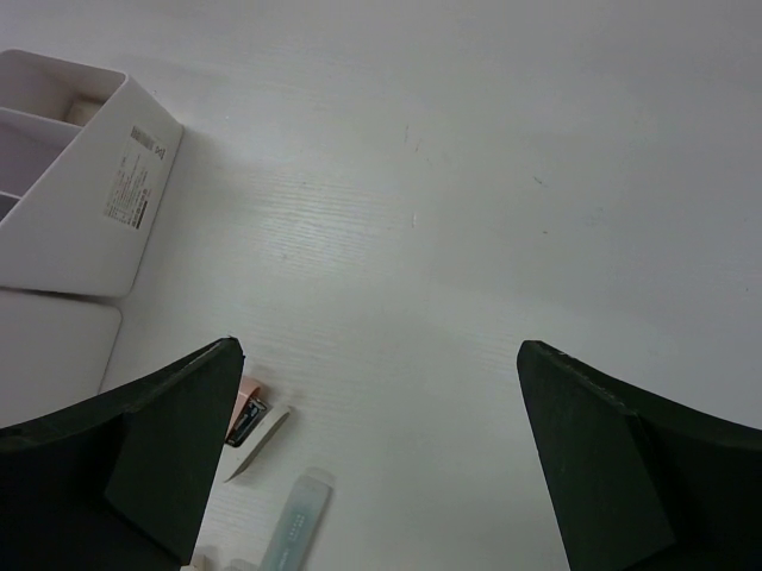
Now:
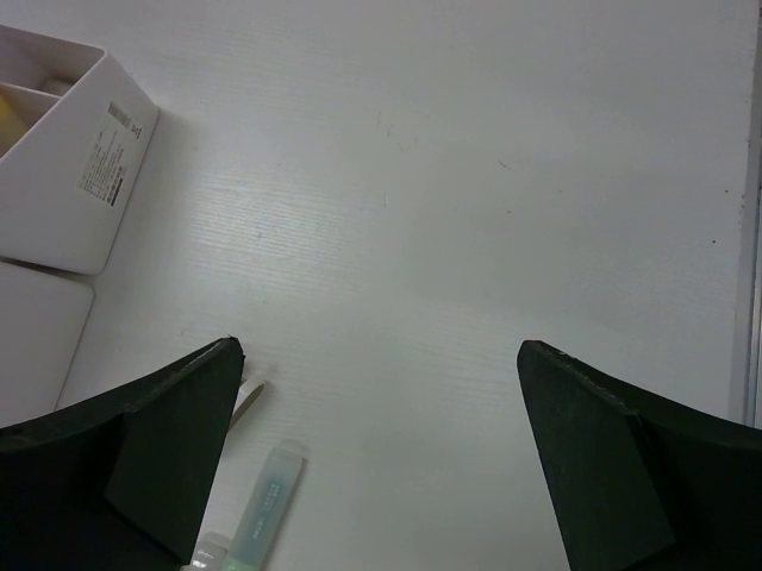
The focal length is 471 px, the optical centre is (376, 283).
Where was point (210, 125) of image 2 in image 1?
[233, 143]
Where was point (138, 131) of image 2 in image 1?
[162, 152]
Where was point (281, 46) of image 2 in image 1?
[305, 60]
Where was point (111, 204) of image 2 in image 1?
[136, 227]
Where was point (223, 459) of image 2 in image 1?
[249, 486]
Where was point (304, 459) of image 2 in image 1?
[330, 488]
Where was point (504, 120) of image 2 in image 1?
[539, 133]
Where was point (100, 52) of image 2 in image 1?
[122, 77]
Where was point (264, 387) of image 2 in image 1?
[290, 414]
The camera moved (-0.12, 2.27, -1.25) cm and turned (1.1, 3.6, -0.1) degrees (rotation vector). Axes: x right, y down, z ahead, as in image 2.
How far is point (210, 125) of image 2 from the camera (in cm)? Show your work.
Same point in image 1: (233, 143)
Lens distortion: small
Without the rotation = (233, 143) rotated by (-1.1, -3.6, 0.1) degrees = (201, 150)
Disparity in y = 150 - 125 = 25 px
Pixels from centre = 150 - 283 = -133 px
Depth = (focal length × move down - pixels from centre × move ahead) / disparity = (471 × 2.27 - (-133) × (-1.25)) / 25 = (1069.17 - 166.25) / 25 = 902.92 / 25 = 36.1 cm
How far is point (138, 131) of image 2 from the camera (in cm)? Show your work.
Same point in image 1: (162, 152)
Lens distortion: small
Without the rotation = (162, 152) rotated by (-1.1, -3.6, 0.1) degrees = (127, 157)
Disparity in y = 157 - 131 = 26 px
Pixels from centre = 157 - 283 = -126 px
Depth = (focal length × move down - pixels from centre × move ahead) / disparity = (471 × 2.27 - (-126) × (-1.25)) / 26 = (1069.17 - 157.5) / 26 = 911.67 / 26 = 35.1 cm
